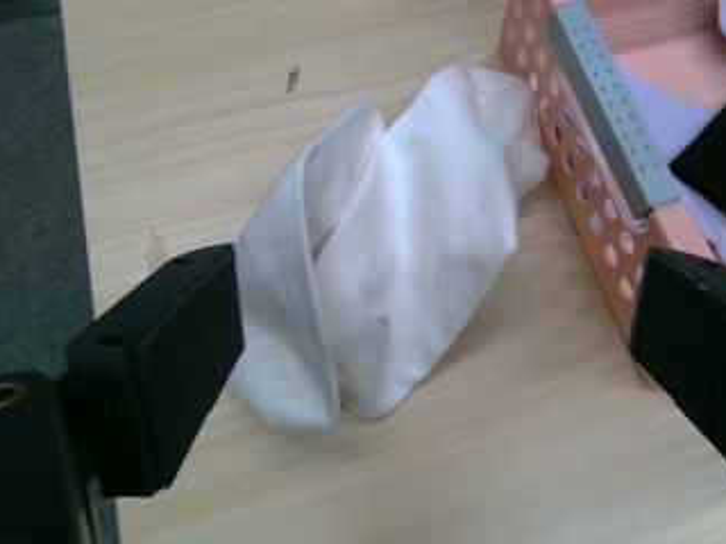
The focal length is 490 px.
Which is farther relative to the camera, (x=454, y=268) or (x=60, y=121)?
(x=60, y=121)

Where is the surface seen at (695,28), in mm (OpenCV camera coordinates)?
(181, -133, 252)

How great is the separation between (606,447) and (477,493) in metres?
0.06

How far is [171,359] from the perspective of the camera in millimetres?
76

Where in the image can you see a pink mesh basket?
(593, 214)

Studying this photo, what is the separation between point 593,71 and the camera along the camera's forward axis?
0.15 meters

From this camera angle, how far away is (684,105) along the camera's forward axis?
238 millimetres

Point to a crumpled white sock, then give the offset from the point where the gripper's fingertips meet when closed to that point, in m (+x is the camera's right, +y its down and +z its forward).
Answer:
(398,261), offset (-0.005, -0.006, 0.081)

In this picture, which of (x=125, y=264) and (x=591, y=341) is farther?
(x=125, y=264)

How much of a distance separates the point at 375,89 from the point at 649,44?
0.15 m

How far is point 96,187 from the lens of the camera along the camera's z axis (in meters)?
0.25

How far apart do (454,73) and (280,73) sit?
0.331 ft

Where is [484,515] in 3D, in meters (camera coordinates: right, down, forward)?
(0.049, 0.098, 0.193)

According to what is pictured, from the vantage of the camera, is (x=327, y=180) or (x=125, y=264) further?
(x=125, y=264)

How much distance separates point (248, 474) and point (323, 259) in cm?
9.4

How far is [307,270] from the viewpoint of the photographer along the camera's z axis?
0.17 m

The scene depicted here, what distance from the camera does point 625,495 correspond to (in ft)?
0.63

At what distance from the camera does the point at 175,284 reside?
8.5cm

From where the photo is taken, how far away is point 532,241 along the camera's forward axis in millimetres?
226
